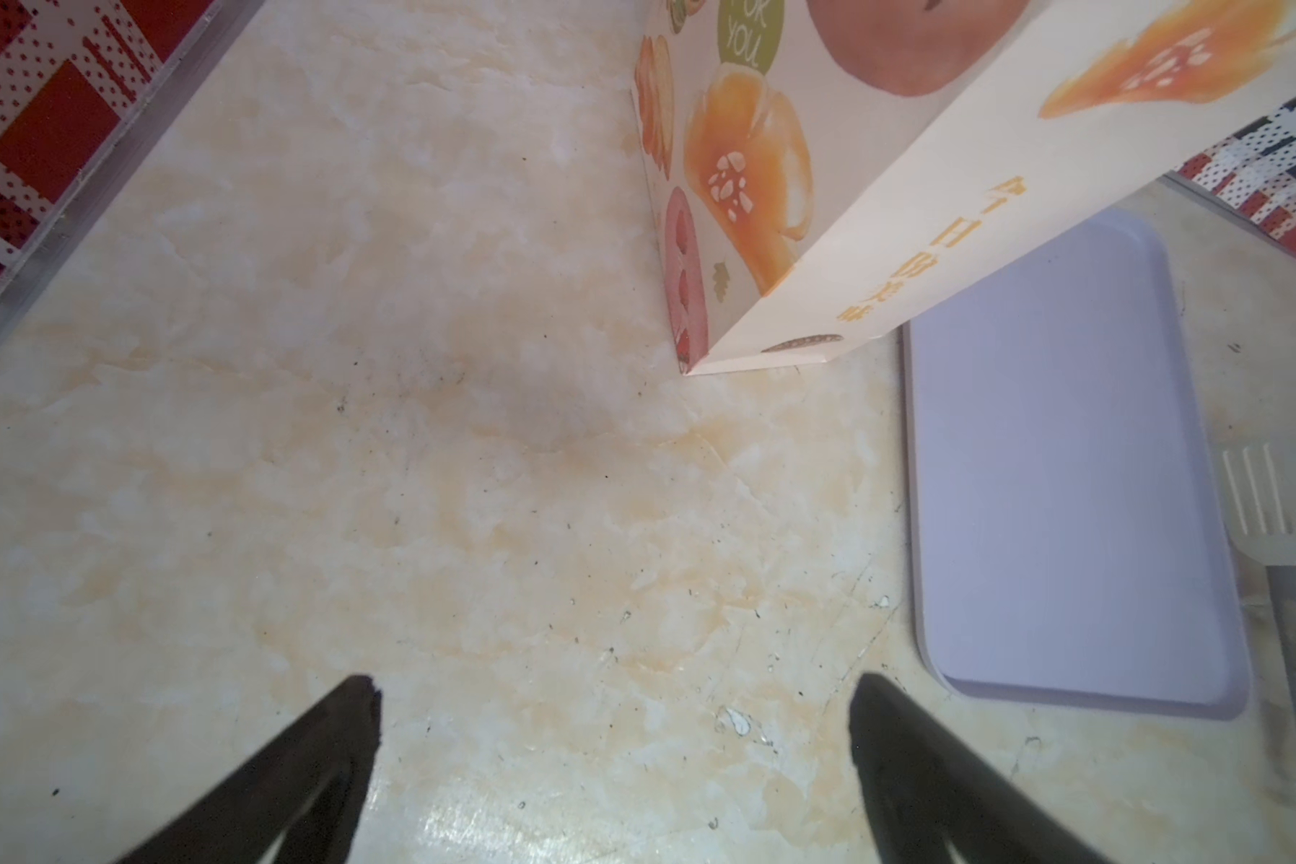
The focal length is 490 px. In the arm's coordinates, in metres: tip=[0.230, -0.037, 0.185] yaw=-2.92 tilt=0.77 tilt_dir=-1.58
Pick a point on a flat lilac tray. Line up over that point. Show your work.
Flat lilac tray: pixel (1049, 488)
Where the gripper would land: (535, 626)
Gap right in the image ≈ 0.363 m
Gap up in the image ≈ 0.079 m
Image right, in the arm's axes = (cos(yaw), sin(yaw)) = (cos(-2.92), sin(-2.92)) = (-0.976, -0.220)
Image up, in the arm's axes = (-sin(yaw), cos(yaw)) = (0.220, -0.976)
Move = gap right × image right + gap up × image up = 0.363 × (-0.976, -0.220) + 0.079 × (0.220, -0.976) = (-0.337, -0.157) m
New position = tip + move = (0.230, -0.037) + (-0.337, -0.157) = (-0.107, -0.194) m
Distance to move = √((-0.337)² + (-0.157)²) = 0.372 m
Already lined up (within 0.02 m)? 0.372 ≥ 0.02, so no
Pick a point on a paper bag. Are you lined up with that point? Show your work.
Paper bag: pixel (847, 188)
Where the gripper would land: (535, 626)
Gap right in the image ≈ 0.086 m
Gap up in the image ≈ 0.141 m
Image right, in the arm's axes = (cos(yaw), sin(yaw)) = (cos(-2.92), sin(-2.92)) = (-0.976, -0.220)
Image up, in the arm's axes = (-sin(yaw), cos(yaw)) = (0.220, -0.976)
Move = gap right × image right + gap up × image up = 0.086 × (-0.976, -0.220) + 0.141 × (0.220, -0.976) = (-0.053, -0.157) m
New position = tip + move = (0.230, -0.037) + (-0.053, -0.157) = (0.177, -0.194) m
Distance to move = √((-0.053)² + (-0.157)²) = 0.166 m
Lined up (within 0.02 m)? 0.166 ≥ 0.02, so no
